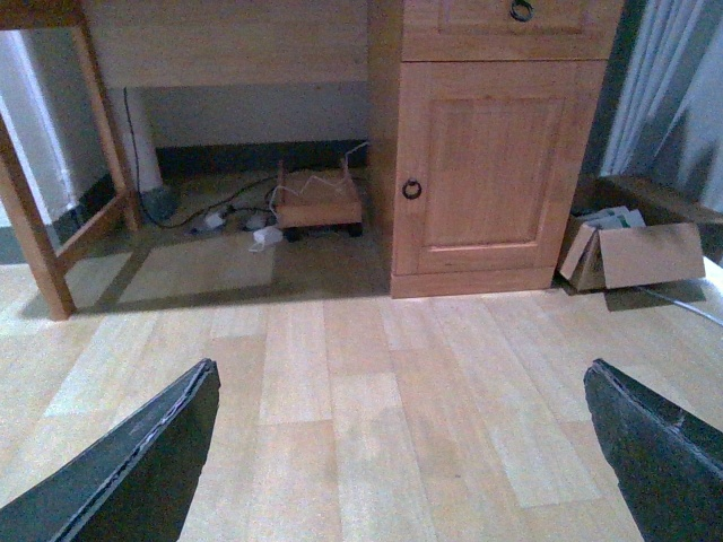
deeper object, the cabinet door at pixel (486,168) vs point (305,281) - Point (305,281).
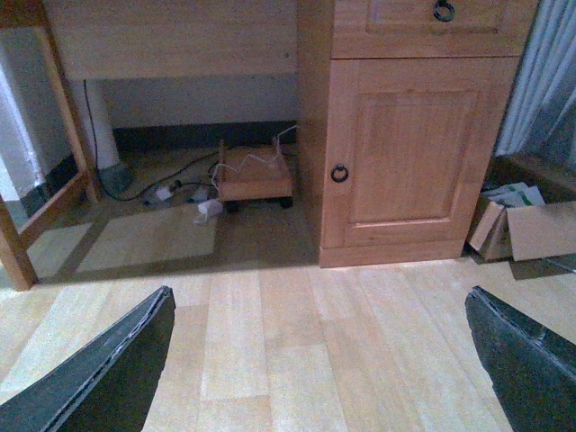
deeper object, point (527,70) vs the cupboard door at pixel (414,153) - Point (527,70).
